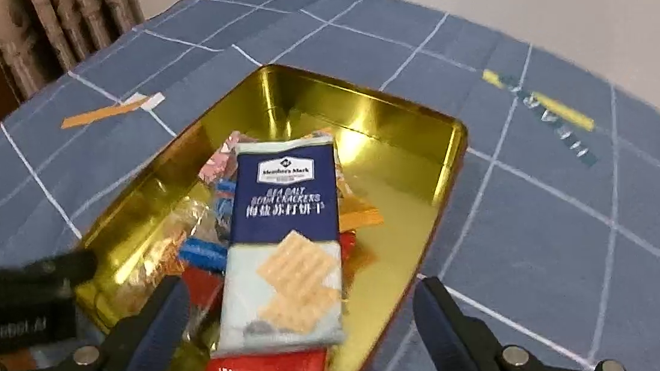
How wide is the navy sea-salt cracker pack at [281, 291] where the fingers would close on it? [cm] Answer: Roughly 5.2 cm.
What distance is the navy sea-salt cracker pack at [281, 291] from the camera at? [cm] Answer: Roughly 15.7 cm.
